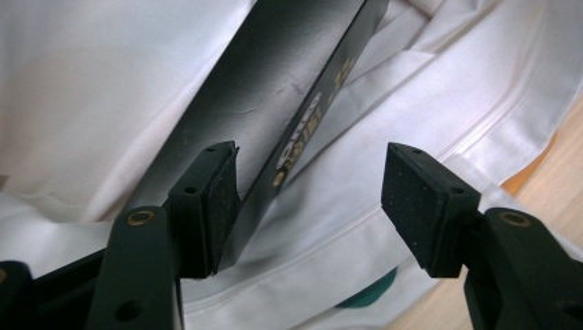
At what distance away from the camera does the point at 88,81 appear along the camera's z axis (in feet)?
0.578

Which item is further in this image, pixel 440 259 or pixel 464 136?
pixel 464 136

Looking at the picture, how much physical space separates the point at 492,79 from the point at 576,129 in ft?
0.206

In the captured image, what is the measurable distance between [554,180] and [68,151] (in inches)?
10.88

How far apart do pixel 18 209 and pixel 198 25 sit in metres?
0.139

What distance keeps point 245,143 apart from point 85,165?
111 mm

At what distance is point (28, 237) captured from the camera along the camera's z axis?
123 millimetres

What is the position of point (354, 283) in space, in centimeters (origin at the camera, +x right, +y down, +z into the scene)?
(3.1, 5.8, 14.3)

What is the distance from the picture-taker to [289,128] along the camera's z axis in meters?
0.130

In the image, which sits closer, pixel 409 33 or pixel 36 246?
pixel 36 246

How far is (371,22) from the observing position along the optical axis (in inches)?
6.56

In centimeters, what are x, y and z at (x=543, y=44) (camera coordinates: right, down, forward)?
(11.6, -5.5, 13.5)

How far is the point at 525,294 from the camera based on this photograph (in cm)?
5.0

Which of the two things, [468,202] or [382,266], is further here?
[382,266]

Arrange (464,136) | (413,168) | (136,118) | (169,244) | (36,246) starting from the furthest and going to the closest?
(136,118) > (464,136) > (36,246) > (413,168) > (169,244)

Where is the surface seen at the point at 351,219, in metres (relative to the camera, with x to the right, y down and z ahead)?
(0.033, 0.030, 0.161)

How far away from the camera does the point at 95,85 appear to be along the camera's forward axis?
0.177 m

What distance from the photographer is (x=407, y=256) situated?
142 millimetres

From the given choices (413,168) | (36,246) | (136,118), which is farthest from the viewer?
(136,118)

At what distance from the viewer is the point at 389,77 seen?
0.175 metres

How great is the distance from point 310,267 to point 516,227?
102 millimetres

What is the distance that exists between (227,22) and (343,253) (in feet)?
0.513

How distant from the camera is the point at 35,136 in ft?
0.550
